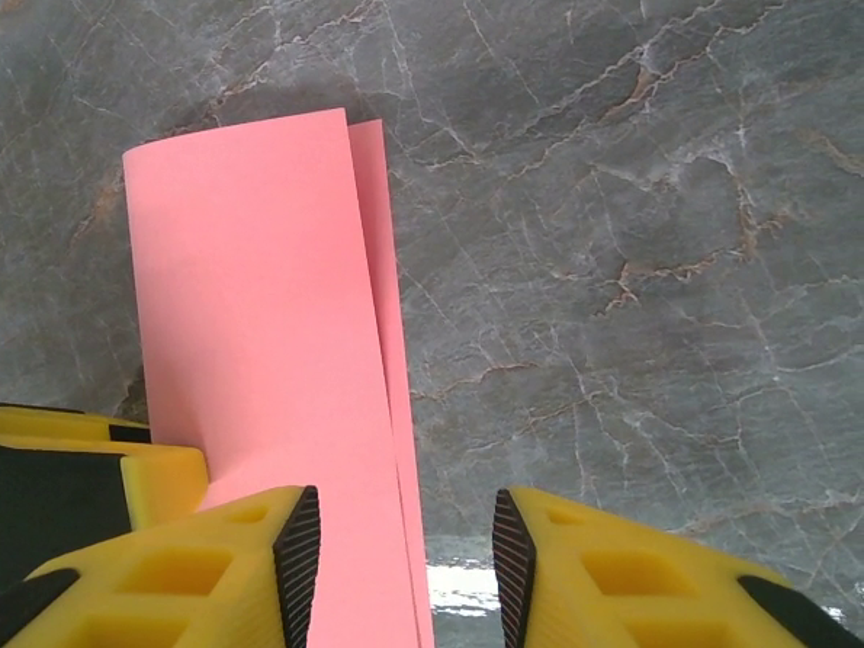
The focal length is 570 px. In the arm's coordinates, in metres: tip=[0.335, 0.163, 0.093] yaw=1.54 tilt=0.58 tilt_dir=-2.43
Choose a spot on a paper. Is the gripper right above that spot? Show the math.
Paper: pixel (265, 371)
Where the gripper would land: (515, 408)
Offset right in the image: about -0.078 m
Offset up in the image: about 0.009 m
Image right, in the arm's axes = (cos(yaw), sin(yaw)) = (cos(1.54), sin(1.54)) = (0.031, 1.000)
Image up, in the arm's axes = (-sin(yaw), cos(yaw)) = (-1.000, 0.031)
Move = offset right * image right + offset up * image up = -0.078 * (0.031, 1.000) + 0.009 * (-1.000, 0.031) = (-0.011, -0.078) m
Goal = tip + move = (0.335, 0.163) + (-0.011, -0.078) = (0.324, 0.085) m
Distance to move = sqrt((-0.011)^2 + (-0.078)^2) = 0.079 m
Lined up (within 0.02 m)? 0.079 >= 0.02, so no
